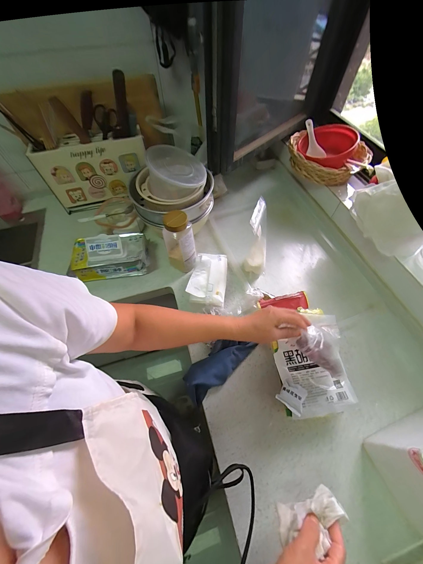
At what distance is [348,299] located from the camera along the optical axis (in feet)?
2.12

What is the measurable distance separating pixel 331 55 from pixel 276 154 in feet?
1.07

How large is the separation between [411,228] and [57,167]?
1008 mm

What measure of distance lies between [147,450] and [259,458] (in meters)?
0.34

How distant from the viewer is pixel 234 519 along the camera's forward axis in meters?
0.41

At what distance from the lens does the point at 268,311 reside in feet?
1.29

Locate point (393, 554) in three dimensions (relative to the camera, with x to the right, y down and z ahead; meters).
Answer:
(0.321, 0.479, 0.382)

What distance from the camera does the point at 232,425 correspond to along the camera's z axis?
1.600 feet

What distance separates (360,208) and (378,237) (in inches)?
3.56

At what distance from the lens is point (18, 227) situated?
2.787 feet

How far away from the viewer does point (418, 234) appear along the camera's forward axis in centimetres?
53.6

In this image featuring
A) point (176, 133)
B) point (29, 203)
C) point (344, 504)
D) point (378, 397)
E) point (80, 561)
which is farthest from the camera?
point (29, 203)

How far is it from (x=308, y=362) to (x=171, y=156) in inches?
27.07

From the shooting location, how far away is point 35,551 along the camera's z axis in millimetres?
128

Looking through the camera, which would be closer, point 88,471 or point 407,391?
point 88,471

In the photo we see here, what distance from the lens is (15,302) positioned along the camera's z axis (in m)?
0.17

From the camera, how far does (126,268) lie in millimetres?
659

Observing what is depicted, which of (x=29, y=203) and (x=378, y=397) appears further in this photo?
(x=29, y=203)

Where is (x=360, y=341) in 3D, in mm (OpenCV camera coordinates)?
(394, 158, 576)

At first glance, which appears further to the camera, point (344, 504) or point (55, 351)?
point (344, 504)

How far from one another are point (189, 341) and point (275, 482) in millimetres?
344

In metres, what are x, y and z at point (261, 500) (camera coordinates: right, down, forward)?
(0.098, 0.424, 0.421)

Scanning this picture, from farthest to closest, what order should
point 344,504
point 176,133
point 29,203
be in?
1. point 29,203
2. point 176,133
3. point 344,504
